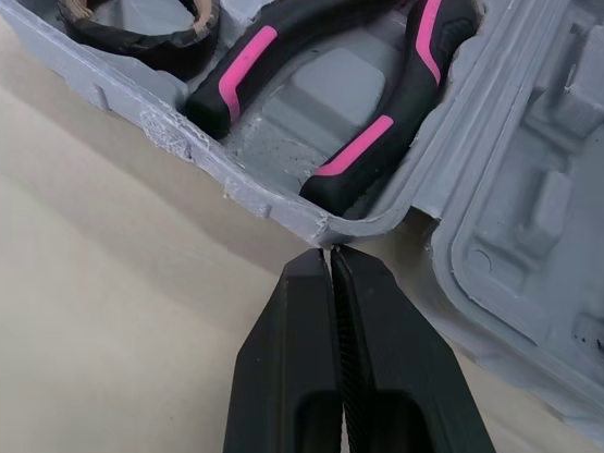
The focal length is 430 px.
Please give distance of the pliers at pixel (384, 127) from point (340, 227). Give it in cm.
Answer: ~3.3 cm
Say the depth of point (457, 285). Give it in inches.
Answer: ~3.7 in
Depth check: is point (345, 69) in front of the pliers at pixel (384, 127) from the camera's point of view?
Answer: no
